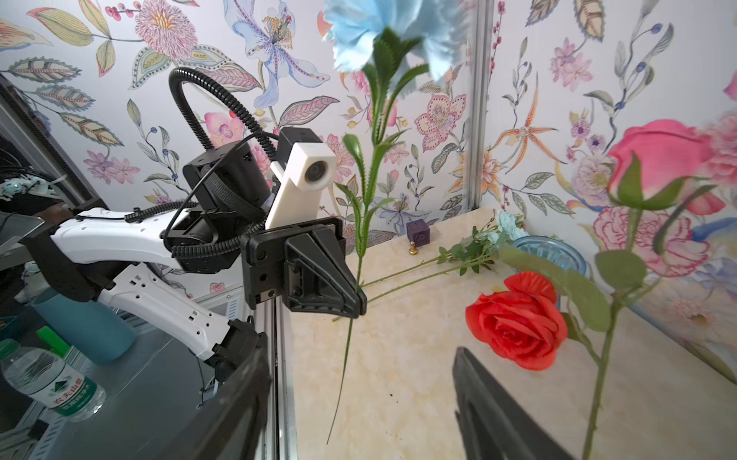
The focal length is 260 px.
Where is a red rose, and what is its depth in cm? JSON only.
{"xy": [515, 320], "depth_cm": 23.5}
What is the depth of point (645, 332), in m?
0.492
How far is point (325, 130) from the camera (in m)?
0.689
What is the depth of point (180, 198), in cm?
66.0
